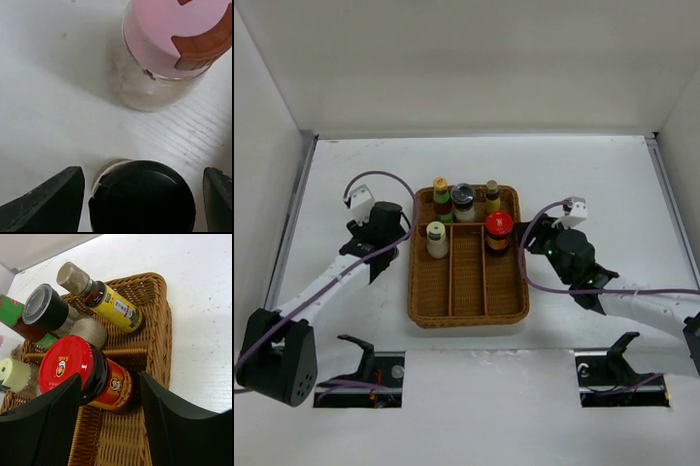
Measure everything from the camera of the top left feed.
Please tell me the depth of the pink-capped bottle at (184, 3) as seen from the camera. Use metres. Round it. 0.14 m.
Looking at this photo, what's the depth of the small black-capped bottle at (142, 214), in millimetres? 137 mm.
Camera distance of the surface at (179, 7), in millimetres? 145 mm.
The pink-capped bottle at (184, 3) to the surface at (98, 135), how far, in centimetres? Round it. 12 cm.
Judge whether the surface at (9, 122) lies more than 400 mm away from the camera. No.
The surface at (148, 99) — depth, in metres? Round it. 0.23 m.
